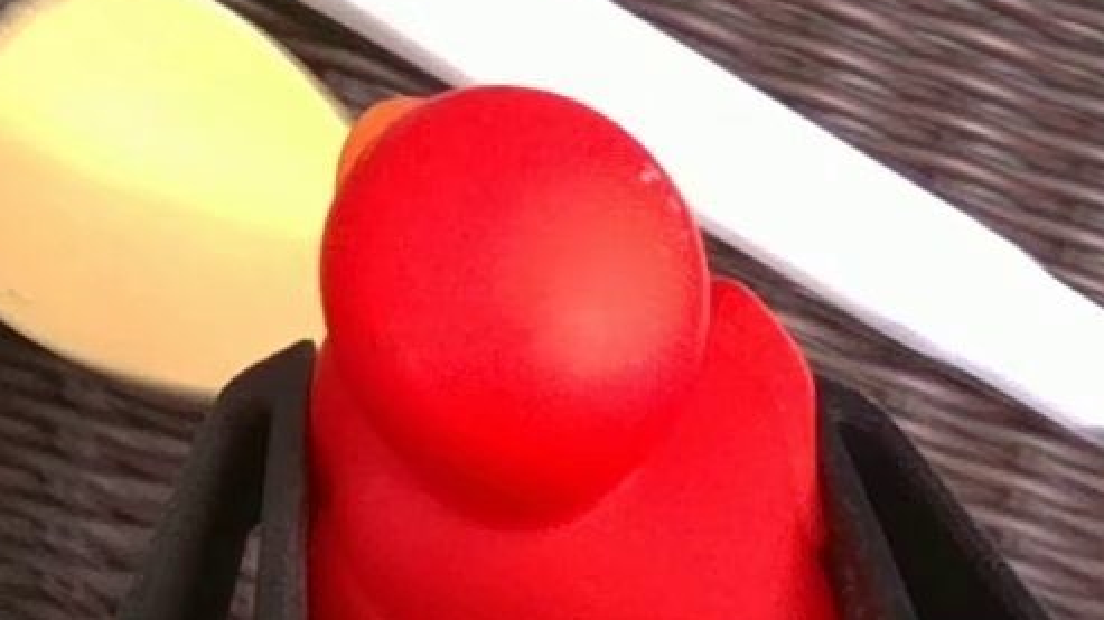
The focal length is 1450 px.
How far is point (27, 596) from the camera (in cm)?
16.8
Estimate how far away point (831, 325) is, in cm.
19.0
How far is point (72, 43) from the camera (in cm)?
15.8
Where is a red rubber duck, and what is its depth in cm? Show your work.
Pixel: (574, 614)
Endpoints: (312, 464), (816, 464)
Span in pixels = 816 - 312 = 504 px
Real span ≈ 4.2 cm
Depth = focal length × real span / span in pixels = 1450 × 4.2 / 504 = 12.1 cm
